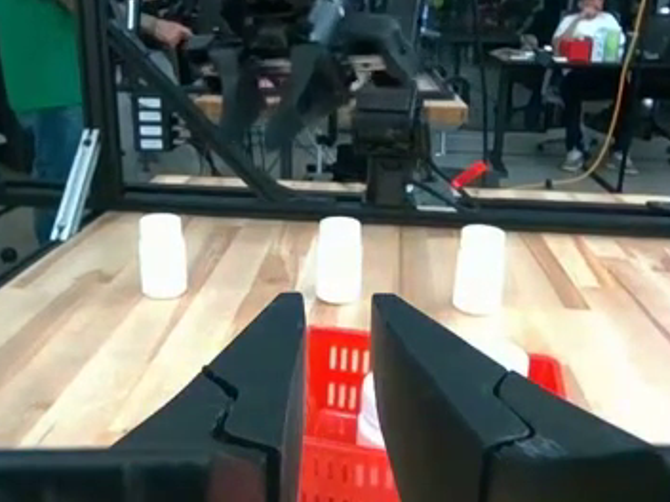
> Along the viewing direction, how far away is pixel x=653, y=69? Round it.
That's 354 centimeters.
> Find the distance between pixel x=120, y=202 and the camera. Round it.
Its depth is about 78 centimeters.
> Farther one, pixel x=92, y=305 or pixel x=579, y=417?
Pixel x=92, y=305 sits farther back.
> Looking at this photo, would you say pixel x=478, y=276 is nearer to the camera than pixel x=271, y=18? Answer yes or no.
no
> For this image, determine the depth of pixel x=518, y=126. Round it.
Depth: 395 centimeters.
